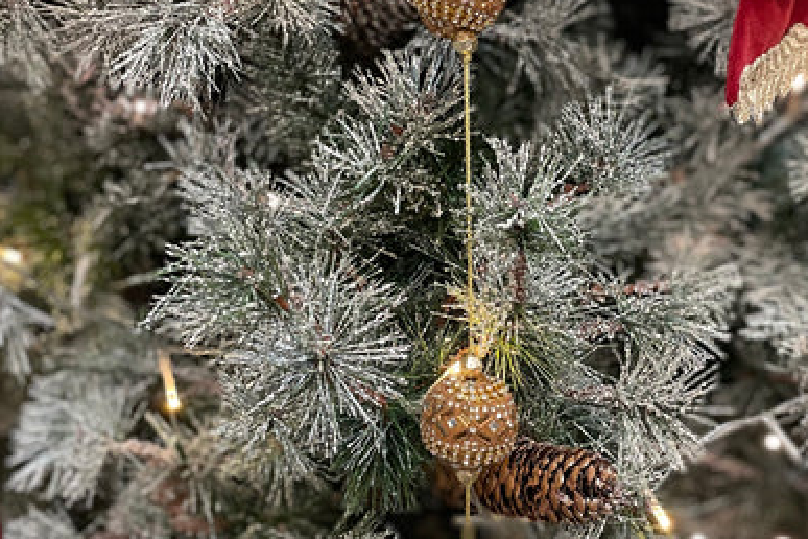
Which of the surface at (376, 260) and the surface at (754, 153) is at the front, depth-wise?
the surface at (376, 260)

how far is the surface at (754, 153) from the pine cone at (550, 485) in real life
0.306 metres

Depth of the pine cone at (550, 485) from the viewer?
0.740 metres

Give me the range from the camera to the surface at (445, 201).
0.796 metres

